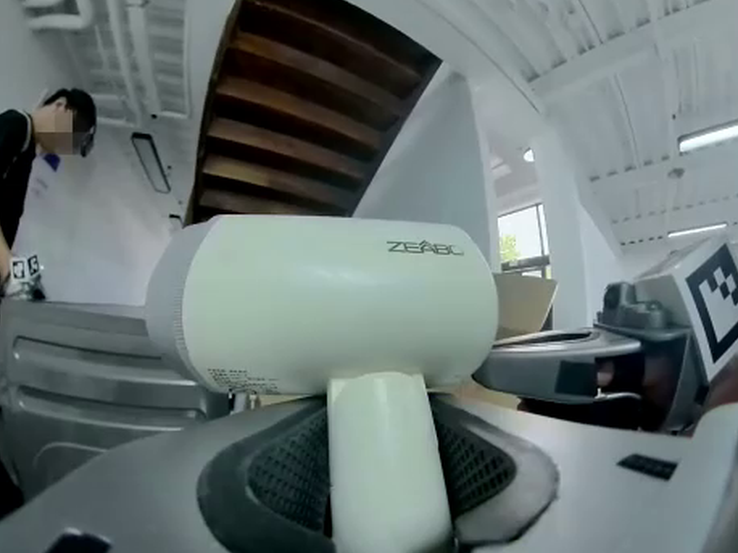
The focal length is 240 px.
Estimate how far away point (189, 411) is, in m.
0.347
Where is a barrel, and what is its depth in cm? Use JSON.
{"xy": [327, 302], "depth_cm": 7.5}
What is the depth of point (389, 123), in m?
1.555
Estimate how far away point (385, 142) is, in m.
1.630
